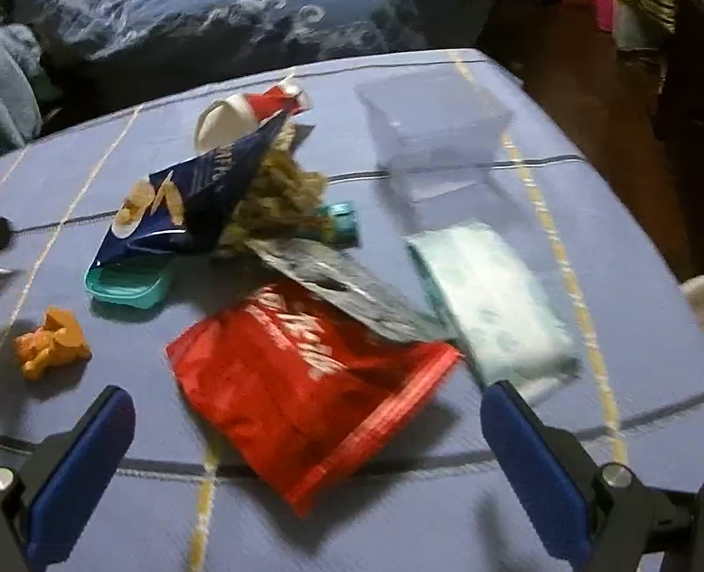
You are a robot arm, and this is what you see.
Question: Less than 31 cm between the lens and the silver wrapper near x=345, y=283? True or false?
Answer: true

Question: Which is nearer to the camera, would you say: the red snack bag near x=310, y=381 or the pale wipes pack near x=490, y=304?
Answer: the red snack bag

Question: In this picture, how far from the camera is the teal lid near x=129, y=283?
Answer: 19.7 cm

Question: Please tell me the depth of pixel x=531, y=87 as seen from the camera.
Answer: 130.7 cm

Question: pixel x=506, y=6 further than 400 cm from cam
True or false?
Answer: false

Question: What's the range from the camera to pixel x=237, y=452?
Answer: 14.9 cm

